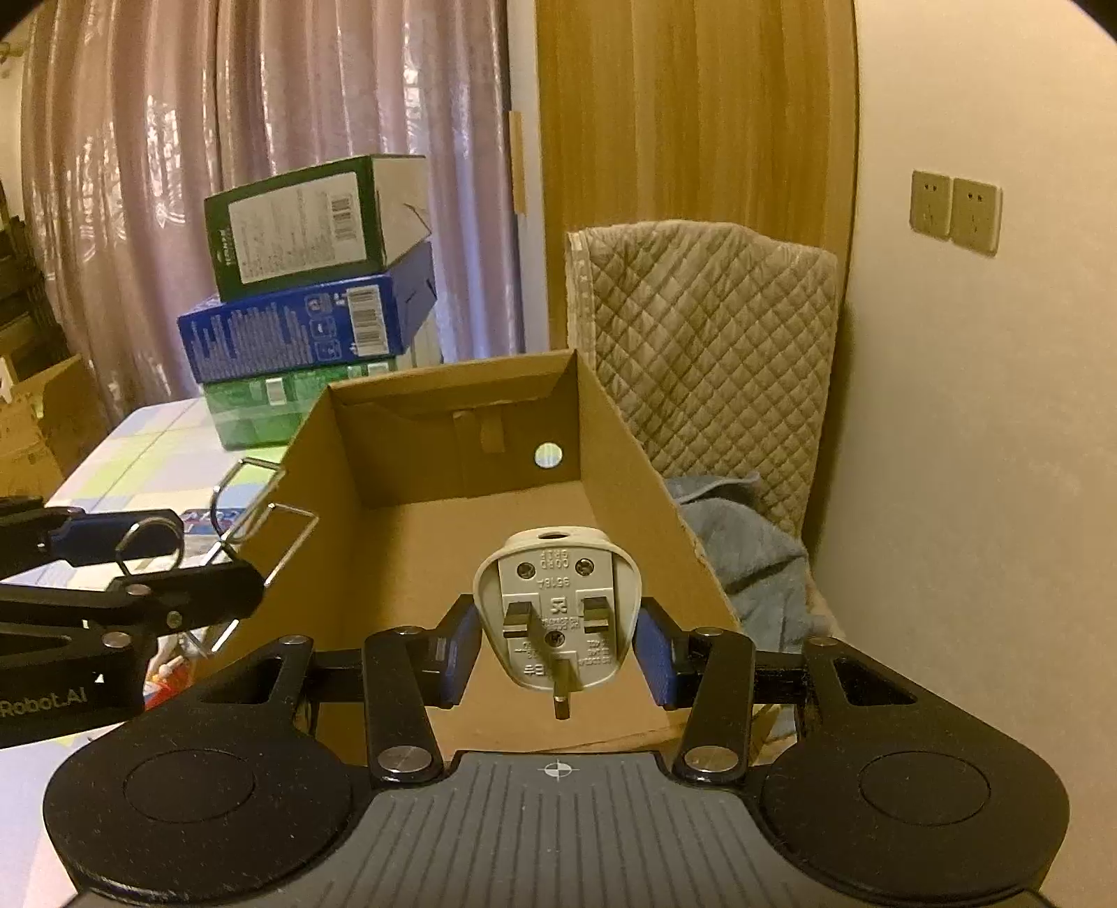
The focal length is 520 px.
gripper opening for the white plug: 4 centimetres
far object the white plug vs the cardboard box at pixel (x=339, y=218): The cardboard box
